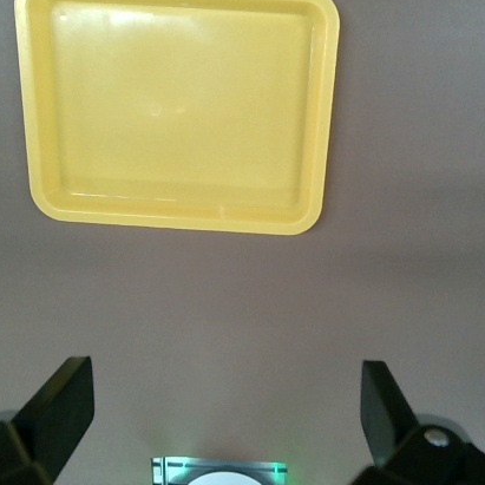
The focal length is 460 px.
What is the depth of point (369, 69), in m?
0.50
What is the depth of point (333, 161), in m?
0.53
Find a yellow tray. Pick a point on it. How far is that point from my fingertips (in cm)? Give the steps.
Where the fingertips would meet: at (232, 369), depth ≈ 16.4 cm
Yellow tray: at (179, 94), depth ≈ 51.1 cm
Ahead = object depth - fingertip depth = 51.1 - 16.4 = 34.7 cm
Right of the fingertips ≈ -8.2 cm
Down from the fingertips ≈ -18.1 cm
Distance = sqrt(ahead^2 + right^2 + down^2) = sqrt(34.7^2 + (-8.2)^2 + (-18.1)^2) = 40.0 cm
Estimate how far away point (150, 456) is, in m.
0.66
